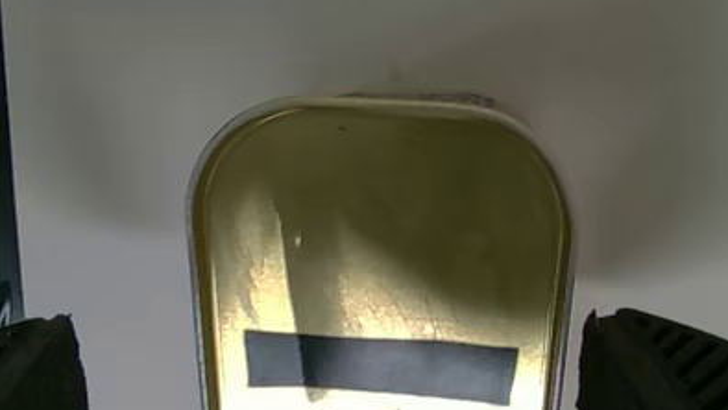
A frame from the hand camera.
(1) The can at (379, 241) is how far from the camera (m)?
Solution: 0.107 m from the camera.
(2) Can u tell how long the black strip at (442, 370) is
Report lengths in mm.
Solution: Somewhere around 42 mm.
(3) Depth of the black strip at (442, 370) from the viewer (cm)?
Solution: The depth is 11.3 cm.
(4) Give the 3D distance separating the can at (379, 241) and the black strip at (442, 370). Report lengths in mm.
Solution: The distance is about 23 mm.
